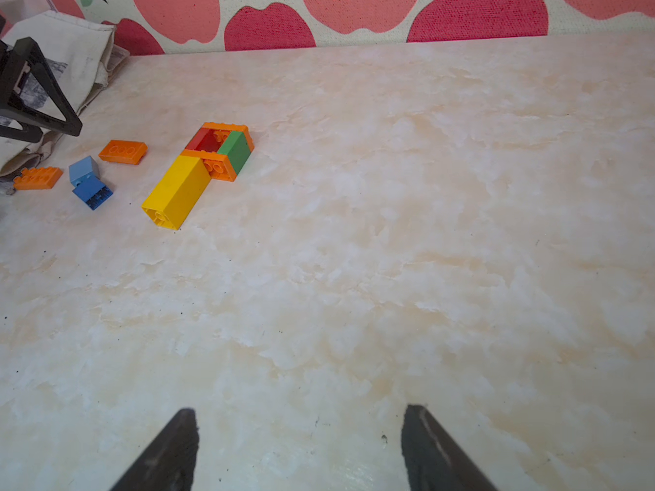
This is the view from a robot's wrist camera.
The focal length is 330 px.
Query: Does the surface at (178, 209) or the surface at (121, 9) sit farther from the camera?
A: the surface at (178, 209)
B: the surface at (121, 9)
Result: B
Query: Does the surface at (158, 445) or the surface at (205, 128) sit farther from the camera?
A: the surface at (205, 128)
B: the surface at (158, 445)
Result: A
Query: please estimate depth for the surface at (160, 186)
A: 17.5 cm
B: 35.0 cm
C: 8.8 cm
D: 4.4 cm
Result: B
Query: Quick one: depth of the surface at (136, 208)?
A: 38.4 cm
B: 73.4 cm
Result: A
Query: How far are the surface at (205, 128) and the surface at (115, 245) from each other?
A: 8.7 cm
B: 17.1 cm
Result: B
